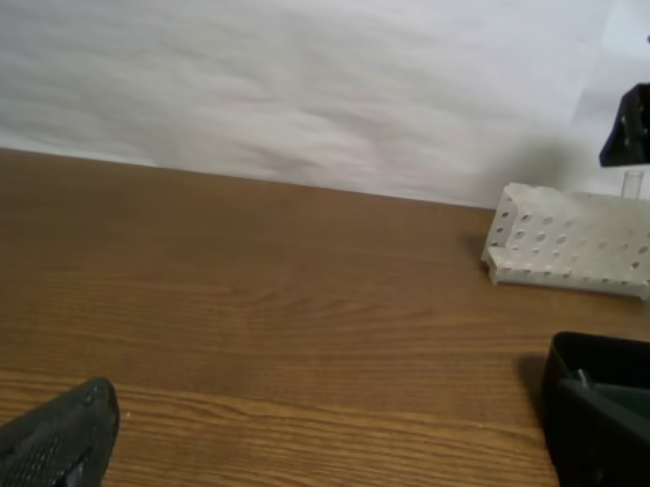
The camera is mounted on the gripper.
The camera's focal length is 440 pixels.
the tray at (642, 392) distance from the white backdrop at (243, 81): 0.541 m
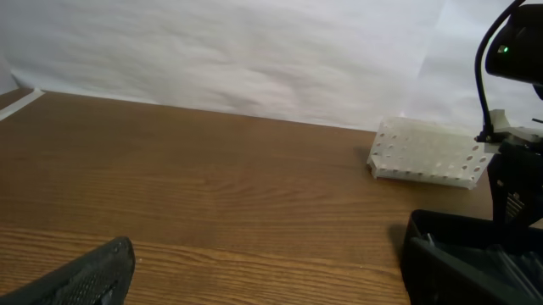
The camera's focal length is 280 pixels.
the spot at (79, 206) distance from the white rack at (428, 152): 0.519 m
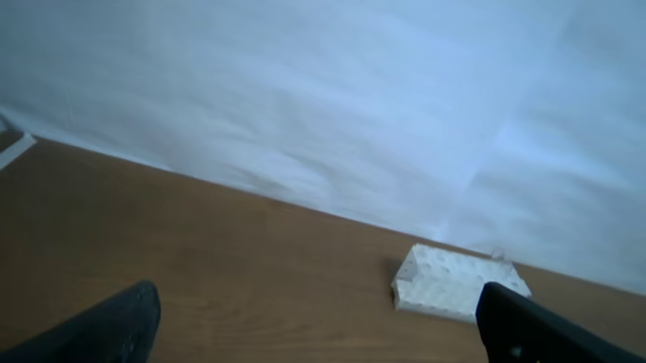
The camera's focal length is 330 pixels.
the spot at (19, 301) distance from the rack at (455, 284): 0.559 m
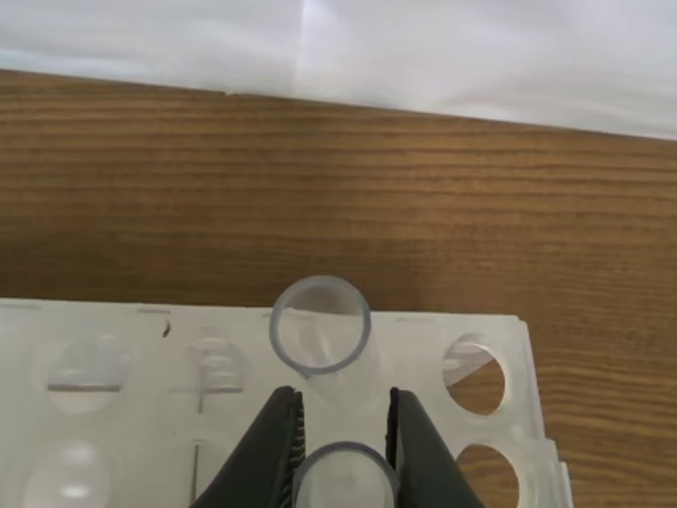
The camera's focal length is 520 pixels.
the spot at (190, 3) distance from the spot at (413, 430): 0.209 m
